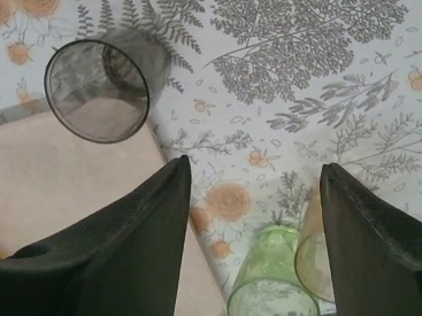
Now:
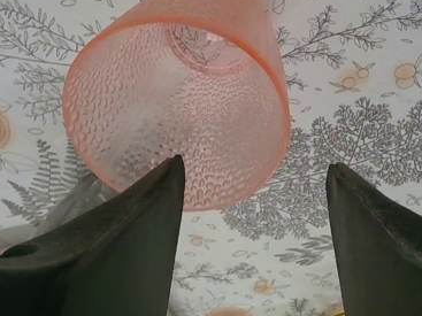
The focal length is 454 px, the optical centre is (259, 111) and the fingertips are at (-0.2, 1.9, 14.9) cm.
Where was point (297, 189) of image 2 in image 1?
[282, 48]
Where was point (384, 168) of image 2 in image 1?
[353, 25]
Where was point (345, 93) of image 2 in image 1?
out of view
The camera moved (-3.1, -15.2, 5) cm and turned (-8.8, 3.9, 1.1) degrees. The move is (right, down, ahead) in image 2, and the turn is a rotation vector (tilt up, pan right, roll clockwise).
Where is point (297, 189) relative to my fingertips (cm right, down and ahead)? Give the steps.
Match in image 1: (282, 48)
Lens distortion: small
Without the rotation = (282, 48) rotated by (8.8, -3.9, -1.1) degrees = (249, -25)
Shift in y = -25 - 189 = -214 px
Pixels from centre = -25 - 111 = -136 px
Depth = (focal length * move down - pixels from centre * move ahead) / shift = (454 * (-15.2) - (-136) * 5) / (-214) = (-6900.8 - (-680)) / (-214) = -6220.8 / (-214) = 29.1 cm
Right of the camera = (x - centre x) * depth / focal length = (297 - 259) * 29.1 / 454 = 2.4 cm
Down from the camera = (y - centre y) * depth / focal length = (189 - 111) * 29.1 / 454 = 5.0 cm
From the fingertips = (right, down, depth) - fingertips = (2.4, 5.0, 29.1) - (-0.2, 1.9, 14.9) = (2.6, 3.1, 14.2) cm
If I closed now, would that point be between the fingertips? no
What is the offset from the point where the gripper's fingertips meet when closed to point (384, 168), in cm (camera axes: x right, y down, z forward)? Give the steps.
Match in image 1: (353, 25)
Lens distortion: small
Without the rotation = (353, 25) rotated by (8.8, -3.9, -1.1) degrees = (322, -50)
Shift in y = -50 - 168 = -218 px
Pixels from centre = -50 - 111 = -161 px
Depth = (focal length * move down - pixels from centre * move ahead) / shift = (454 * (-15.2) - (-161) * 5) / (-218) = (-6900.8 - (-805)) / (-218) = -6095.8 / (-218) = 28.0 cm
Right of the camera = (x - centre x) * depth / focal length = (384 - 259) * 28.0 / 454 = 7.7 cm
Down from the camera = (y - centre y) * depth / focal length = (168 - 111) * 28.0 / 454 = 3.5 cm
From the fingertips = (right, down, depth) - fingertips = (7.7, 3.5, 28.0) - (-0.2, 1.9, 14.9) = (7.9, 1.6, 13.1) cm
If I closed now, would that point be between the fingertips? no
